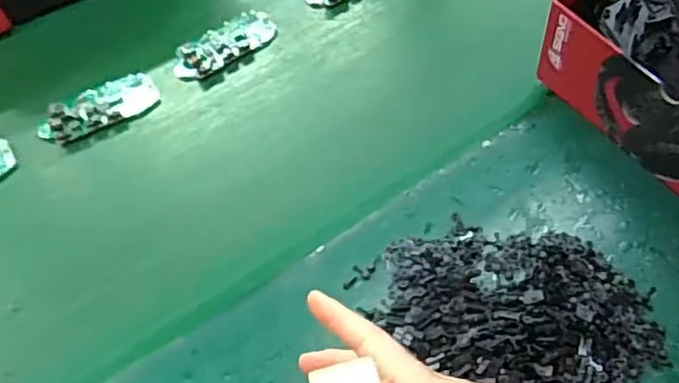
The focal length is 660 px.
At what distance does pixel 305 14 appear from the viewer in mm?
653

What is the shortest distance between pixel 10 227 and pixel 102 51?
0.202 metres

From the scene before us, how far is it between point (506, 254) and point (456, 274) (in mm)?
43

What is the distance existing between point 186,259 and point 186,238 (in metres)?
0.019

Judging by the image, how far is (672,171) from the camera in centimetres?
48.1

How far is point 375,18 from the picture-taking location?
2.106ft

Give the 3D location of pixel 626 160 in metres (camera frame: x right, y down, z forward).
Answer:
(0.236, -0.026, 0.514)

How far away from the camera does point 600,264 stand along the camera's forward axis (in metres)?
0.461

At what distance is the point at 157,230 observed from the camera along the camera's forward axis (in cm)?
53.8

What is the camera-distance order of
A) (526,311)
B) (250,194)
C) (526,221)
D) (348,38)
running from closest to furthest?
(526,311)
(526,221)
(250,194)
(348,38)

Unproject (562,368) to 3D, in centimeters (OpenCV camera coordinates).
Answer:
(15.2, 12.1, 42.7)

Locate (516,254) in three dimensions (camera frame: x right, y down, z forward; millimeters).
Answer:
(133, 48, 479)

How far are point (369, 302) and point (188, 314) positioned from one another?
132 mm

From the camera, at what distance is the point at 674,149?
1.538 feet

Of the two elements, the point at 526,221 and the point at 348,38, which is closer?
the point at 526,221

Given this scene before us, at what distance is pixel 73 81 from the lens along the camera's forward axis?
66.0 centimetres

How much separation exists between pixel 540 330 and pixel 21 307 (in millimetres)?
376

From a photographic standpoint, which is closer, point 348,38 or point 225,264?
point 225,264

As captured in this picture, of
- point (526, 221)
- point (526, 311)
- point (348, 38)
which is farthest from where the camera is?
point (348, 38)

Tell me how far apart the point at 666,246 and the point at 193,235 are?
0.366 metres

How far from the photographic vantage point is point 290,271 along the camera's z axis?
502 millimetres

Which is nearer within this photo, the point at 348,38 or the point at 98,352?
the point at 98,352

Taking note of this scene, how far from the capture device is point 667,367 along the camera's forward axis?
424 mm
